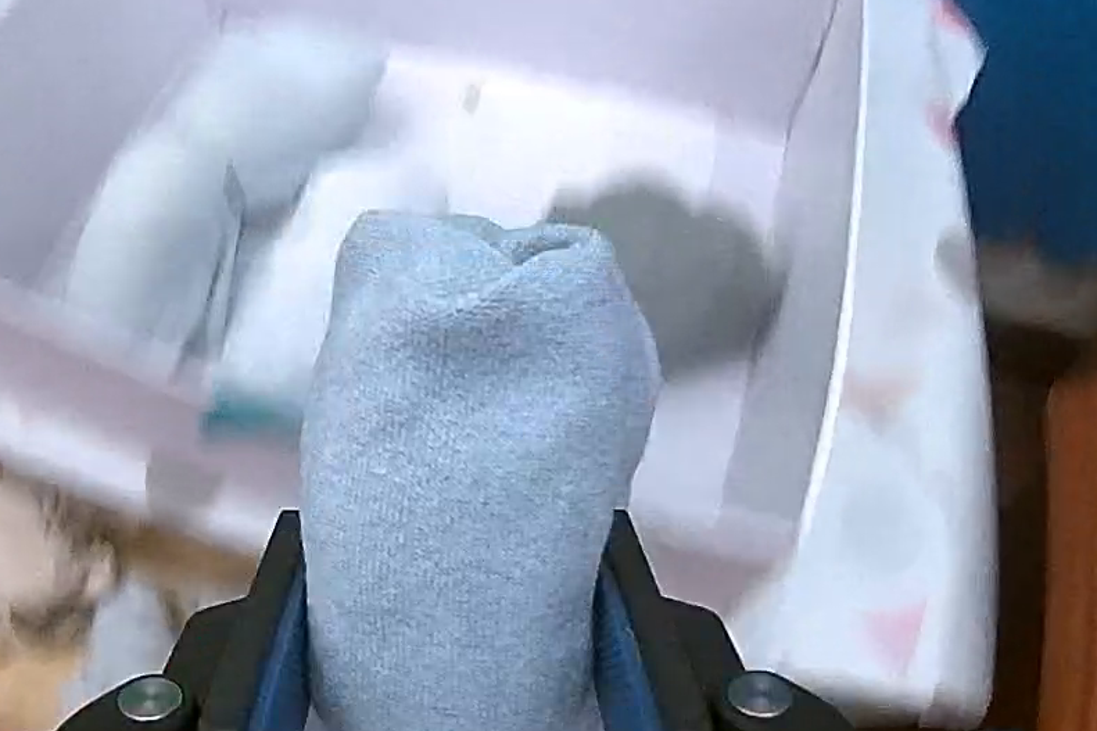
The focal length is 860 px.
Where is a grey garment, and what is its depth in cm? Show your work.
Location: (706, 285)
Edges: (623, 184), (746, 354)
Size in the image = √((746 − 623)² + (354 − 184)²) = 210 px
True size ≈ 7.4 cm
Depth = focal length × true size / size in the image = 860 × 7.4 / 210 = 30.3 cm
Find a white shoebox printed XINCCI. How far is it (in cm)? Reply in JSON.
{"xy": [583, 22], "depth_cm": 36.1}
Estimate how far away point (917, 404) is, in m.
0.297
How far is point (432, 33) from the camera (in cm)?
39.7
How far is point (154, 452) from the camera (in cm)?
29.4
